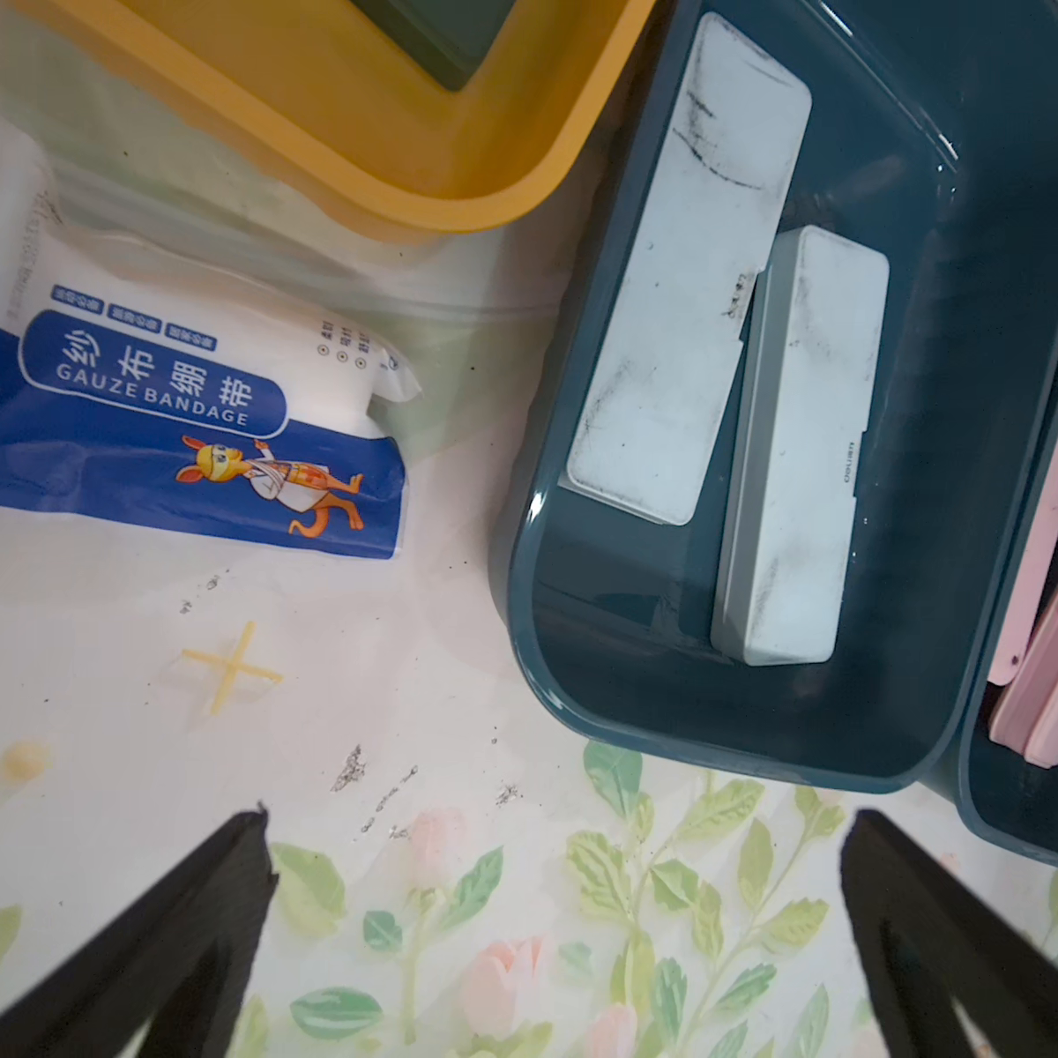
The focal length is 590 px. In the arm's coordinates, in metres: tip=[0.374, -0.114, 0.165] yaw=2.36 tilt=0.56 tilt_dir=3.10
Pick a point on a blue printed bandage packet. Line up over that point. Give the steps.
Blue printed bandage packet: at (79, 372)
Where the gripper would land: (399, 611)
Error right in the image ≈ -0.086 m
Error up in the image ≈ 0.078 m
Image right, in the arm's axes = (cos(yaw), sin(yaw)) = (cos(2.36), sin(2.36)) = (-0.710, 0.704)
Image up, in the arm's axes = (-sin(yaw), cos(yaw)) = (-0.704, -0.710)
Move = error right × image right + error up × image up = -0.086 × (-0.710, 0.704) + 0.078 × (-0.704, -0.710) = (0.006, -0.116) m
Target = tip + move = (0.374, -0.114) + (0.006, -0.116) = (0.380, -0.230) m
Length of the move = √(0.006² + (-0.116)²) = 0.116 m
Lined up before moving (within 0.02 m)? 0.116 ≥ 0.02, so no
